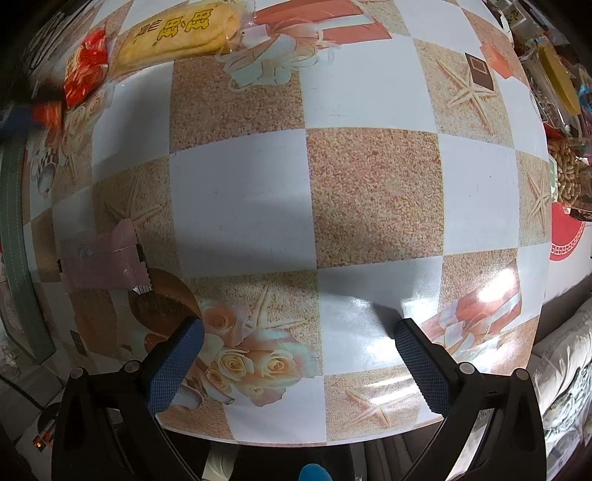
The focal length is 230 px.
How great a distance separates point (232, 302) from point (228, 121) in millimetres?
330

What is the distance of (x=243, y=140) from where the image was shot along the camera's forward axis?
34.6 centimetres

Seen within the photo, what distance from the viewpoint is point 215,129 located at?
1.123 ft

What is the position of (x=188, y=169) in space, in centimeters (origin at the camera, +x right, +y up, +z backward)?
(-19.6, 15.1, -35.9)

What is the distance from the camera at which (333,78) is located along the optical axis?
12.38 inches

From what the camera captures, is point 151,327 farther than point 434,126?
Yes

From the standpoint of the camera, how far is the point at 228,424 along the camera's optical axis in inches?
19.39

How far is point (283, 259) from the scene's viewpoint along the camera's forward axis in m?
0.385

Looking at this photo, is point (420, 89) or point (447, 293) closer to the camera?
point (420, 89)

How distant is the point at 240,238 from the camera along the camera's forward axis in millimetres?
381

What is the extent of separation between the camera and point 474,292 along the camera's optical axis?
0.383 m

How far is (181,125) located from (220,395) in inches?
24.00

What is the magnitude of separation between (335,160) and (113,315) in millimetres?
632

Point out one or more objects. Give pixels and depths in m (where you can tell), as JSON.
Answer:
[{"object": "pink wrapper", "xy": [103, 259], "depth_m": 0.375}, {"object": "tablecloth", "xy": [370, 192], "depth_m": 0.356}, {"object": "yellow wrapped snack", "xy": [181, 33]}, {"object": "red packet", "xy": [86, 70]}]

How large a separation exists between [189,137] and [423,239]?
46.6cm

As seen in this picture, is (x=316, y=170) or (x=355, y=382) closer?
(x=316, y=170)

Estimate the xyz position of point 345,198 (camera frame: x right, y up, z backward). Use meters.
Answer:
(0.078, 0.088, -0.360)

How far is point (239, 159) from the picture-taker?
0.353 m
